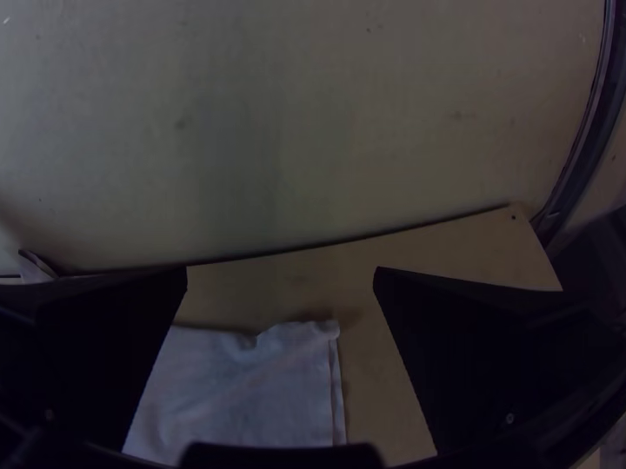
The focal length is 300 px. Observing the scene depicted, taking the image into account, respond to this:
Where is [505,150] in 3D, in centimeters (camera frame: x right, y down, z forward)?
(23.0, -8.9, 29.0)

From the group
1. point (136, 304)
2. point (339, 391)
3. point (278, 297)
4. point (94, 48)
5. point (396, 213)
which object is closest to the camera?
point (136, 304)

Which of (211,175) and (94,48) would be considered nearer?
(94,48)

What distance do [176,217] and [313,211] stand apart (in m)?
0.157

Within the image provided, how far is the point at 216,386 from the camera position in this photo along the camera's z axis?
26.9 cm

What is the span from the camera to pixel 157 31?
0.522 ft

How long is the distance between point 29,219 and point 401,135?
0.505 meters

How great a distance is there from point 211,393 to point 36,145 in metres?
0.327

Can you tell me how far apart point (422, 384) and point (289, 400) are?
0.717ft

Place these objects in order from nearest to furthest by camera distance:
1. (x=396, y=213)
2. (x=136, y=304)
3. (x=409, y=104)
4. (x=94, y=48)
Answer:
(x=136, y=304)
(x=94, y=48)
(x=409, y=104)
(x=396, y=213)

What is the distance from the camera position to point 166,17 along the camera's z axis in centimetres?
15.2

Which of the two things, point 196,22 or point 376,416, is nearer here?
point 196,22

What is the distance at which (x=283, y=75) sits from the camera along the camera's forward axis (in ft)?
0.677

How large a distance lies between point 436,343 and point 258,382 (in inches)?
9.65

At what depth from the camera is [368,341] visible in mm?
284

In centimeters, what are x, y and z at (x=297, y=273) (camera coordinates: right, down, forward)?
(-1.7, 4.4, 34.0)

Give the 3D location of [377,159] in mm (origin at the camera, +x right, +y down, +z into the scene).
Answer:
(65, -73, 284)

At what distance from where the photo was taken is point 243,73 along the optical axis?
0.657 ft

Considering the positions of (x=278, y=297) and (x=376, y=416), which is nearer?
(x=376, y=416)

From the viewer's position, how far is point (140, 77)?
186mm

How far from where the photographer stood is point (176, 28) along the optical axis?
16.0cm

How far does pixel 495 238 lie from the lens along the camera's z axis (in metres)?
0.326

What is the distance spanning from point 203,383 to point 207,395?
0.047 ft
